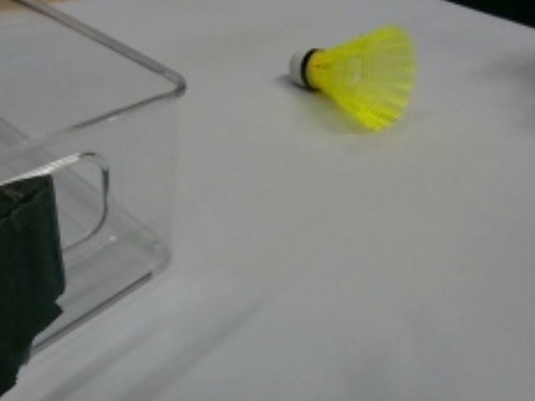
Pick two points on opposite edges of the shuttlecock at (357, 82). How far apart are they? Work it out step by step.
Physical span ≈ 5.7 cm
Opposite edges: (347, 42), (370, 127)
Span in the image = √((370 - 347)² + (127 - 42)²) = 88 px
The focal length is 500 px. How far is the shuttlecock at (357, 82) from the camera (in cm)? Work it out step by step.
Distance from the camera = focal length · physical span / span in the image = 500 · 5.7 / 88 = 32.4 cm
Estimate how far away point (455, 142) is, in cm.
32.3
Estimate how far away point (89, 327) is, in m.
0.175
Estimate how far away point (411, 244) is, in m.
0.235
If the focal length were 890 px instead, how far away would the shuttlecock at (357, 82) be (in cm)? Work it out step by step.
Distance from the camera = focal length · physical span / span in the image = 890 · 5.7 / 88 = 57.6 cm
